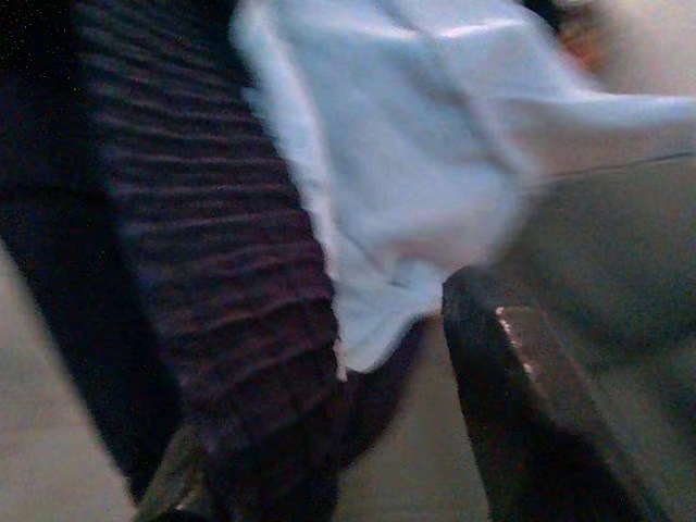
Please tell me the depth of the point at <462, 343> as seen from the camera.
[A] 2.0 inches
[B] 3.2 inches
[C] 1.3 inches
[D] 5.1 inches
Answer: [B] 3.2 inches
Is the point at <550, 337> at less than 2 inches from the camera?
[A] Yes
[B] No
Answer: [B] No
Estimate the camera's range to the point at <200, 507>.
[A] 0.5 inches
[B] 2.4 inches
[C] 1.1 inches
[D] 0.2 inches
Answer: [B] 2.4 inches
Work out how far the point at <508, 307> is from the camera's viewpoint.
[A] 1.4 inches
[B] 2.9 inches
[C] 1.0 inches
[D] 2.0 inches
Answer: [B] 2.9 inches
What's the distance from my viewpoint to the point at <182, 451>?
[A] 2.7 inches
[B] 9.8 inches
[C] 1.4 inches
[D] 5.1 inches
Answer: [A] 2.7 inches
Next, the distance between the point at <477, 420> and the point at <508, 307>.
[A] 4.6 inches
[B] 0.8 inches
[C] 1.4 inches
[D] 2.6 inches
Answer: [B] 0.8 inches
